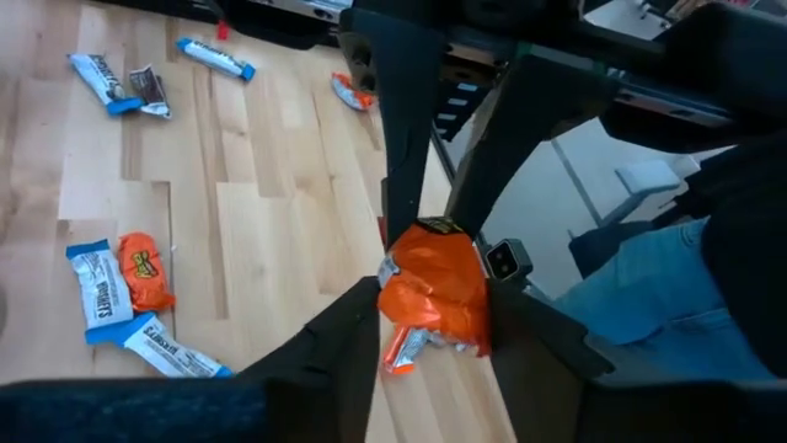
* **the orange-wrapped candy at (433, 282)/the orange wrapper at (138, 252) farther from lens:** orange wrapper
* **the orange-wrapped candy at (433, 282) grip opening (meters):** 0.027
